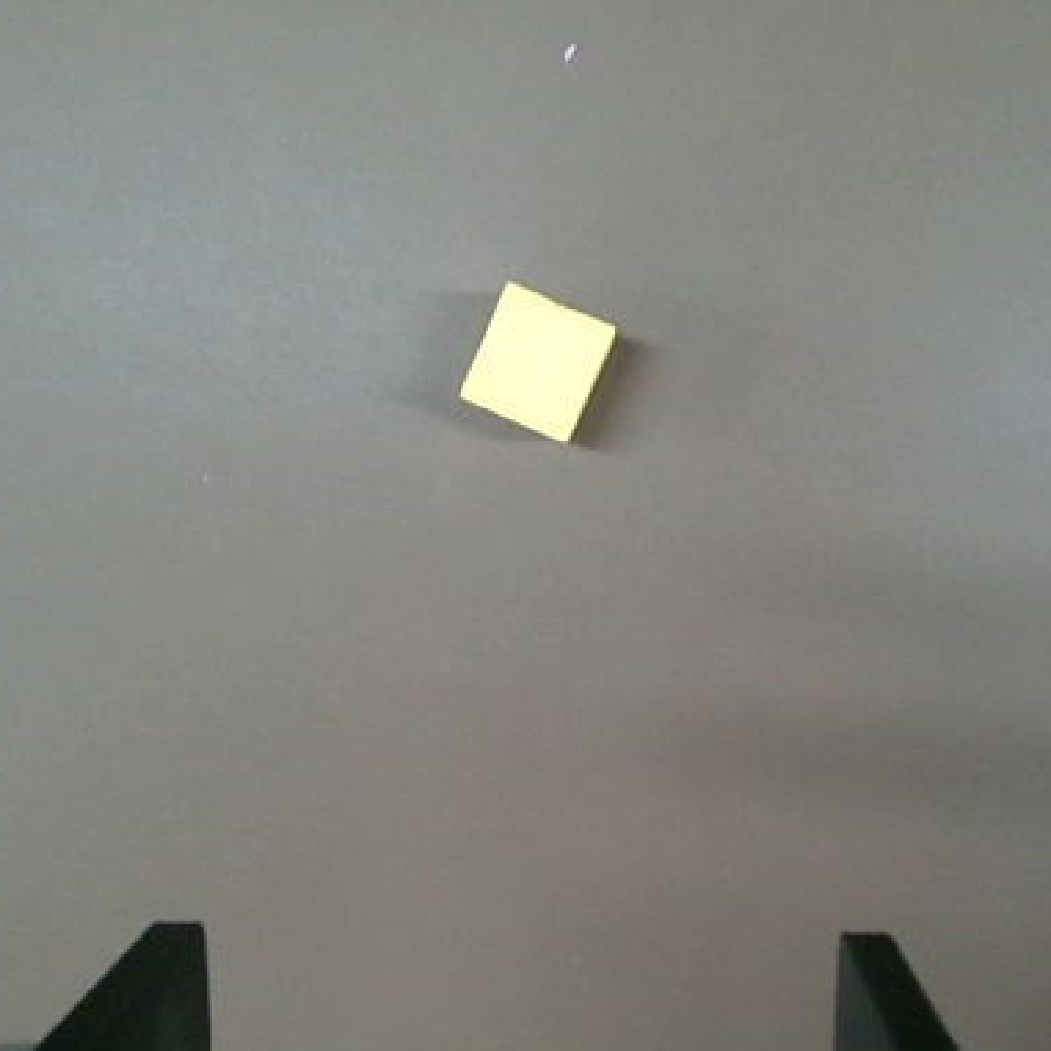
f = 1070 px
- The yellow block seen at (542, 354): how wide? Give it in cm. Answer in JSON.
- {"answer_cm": 5.8}
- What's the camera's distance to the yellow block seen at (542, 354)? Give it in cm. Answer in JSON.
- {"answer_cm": 53.4}
